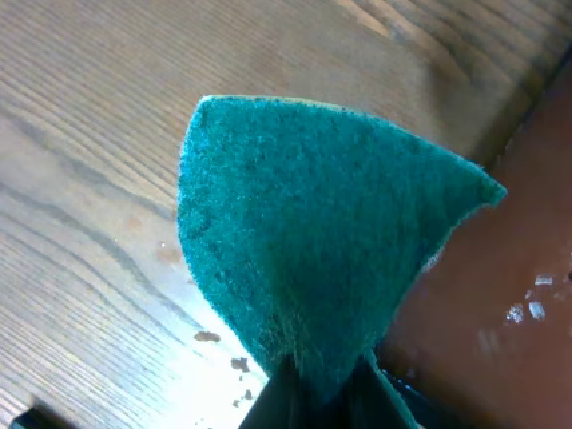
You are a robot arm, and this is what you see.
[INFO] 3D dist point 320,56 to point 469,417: 27.0 centimeters
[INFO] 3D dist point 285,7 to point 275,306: 27.0 centimeters
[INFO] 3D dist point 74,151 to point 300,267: 31.2 centimeters
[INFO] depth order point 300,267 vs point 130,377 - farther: point 130,377
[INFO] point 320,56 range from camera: 30.3 centimeters
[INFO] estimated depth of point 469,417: 28.3 centimeters
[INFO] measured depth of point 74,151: 34.9 centimeters
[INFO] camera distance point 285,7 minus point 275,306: 21.5 centimeters
